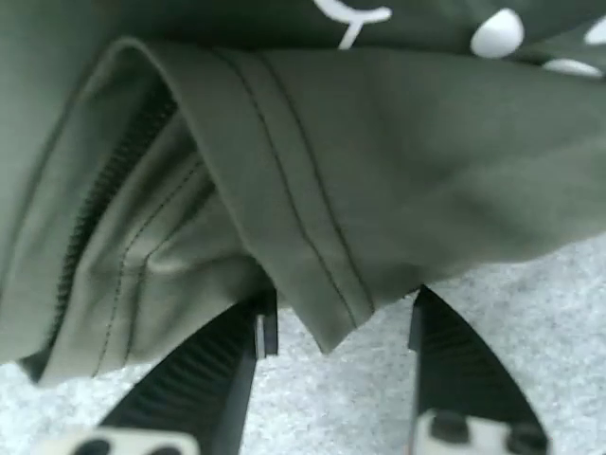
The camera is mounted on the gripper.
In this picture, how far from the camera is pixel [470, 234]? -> 12.4 centimetres
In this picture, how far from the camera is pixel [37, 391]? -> 15.7 centimetres
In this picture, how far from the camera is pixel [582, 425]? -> 19.4 centimetres
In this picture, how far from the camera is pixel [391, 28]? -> 10.0 centimetres
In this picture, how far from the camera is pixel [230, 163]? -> 10.2 centimetres
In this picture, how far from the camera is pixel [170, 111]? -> 10.7 centimetres
